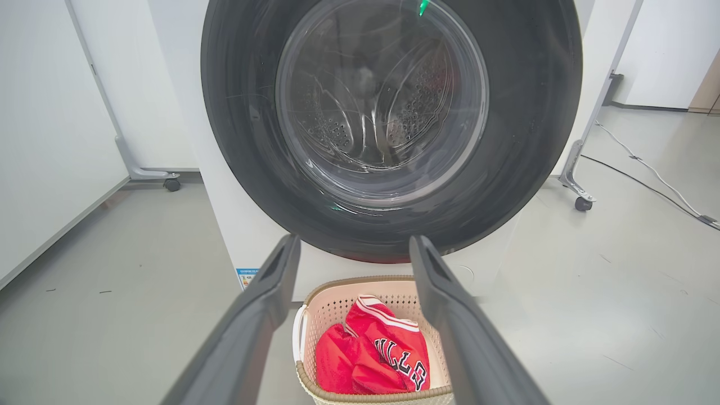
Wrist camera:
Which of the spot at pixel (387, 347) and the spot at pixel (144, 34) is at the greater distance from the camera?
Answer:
spot at pixel (144, 34)
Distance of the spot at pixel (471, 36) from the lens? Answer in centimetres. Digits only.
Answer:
33.2
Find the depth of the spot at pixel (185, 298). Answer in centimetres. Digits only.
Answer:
68.3
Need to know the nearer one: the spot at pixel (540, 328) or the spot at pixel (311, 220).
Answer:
spot at pixel (311, 220)
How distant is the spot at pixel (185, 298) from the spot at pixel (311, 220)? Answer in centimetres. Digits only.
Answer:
46.8
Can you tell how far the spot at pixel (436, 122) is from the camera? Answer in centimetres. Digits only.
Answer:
43.6
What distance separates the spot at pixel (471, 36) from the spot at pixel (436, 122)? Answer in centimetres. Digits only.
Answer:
12.8
